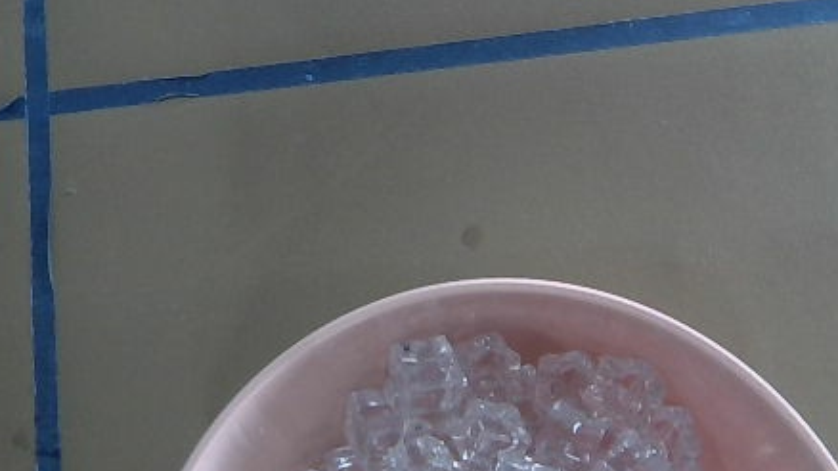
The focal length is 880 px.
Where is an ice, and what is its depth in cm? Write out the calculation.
Location: (427, 383)
Edges: (389, 384), (462, 371)
Size in the image = √((462 - 389)² + (384 - 371)²) = 74 px
Actual size ≈ 2.5 cm
Depth = focal length × actual size / size in the image = 880 × 2.5 / 74 = 29.7 cm
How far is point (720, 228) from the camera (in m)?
0.334
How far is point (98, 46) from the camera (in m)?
0.365
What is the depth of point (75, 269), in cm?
35.6
